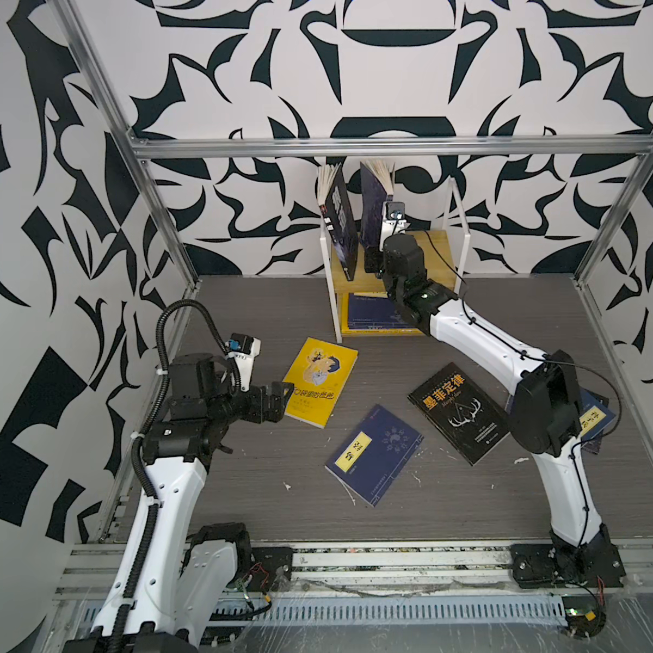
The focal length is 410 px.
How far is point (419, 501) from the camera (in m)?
0.838
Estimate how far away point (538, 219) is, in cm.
115.1
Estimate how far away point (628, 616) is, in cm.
71.1
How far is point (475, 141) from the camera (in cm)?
97.4
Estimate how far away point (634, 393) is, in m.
1.052
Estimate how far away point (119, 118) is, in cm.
89.9
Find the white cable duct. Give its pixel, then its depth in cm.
(509, 610), 71.6 cm
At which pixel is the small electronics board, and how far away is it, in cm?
(585, 617), 71.4 cm
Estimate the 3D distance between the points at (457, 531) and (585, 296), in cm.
83.0
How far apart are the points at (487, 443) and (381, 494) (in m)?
0.255
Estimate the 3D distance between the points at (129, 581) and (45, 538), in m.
0.460
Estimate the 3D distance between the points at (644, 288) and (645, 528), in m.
0.549
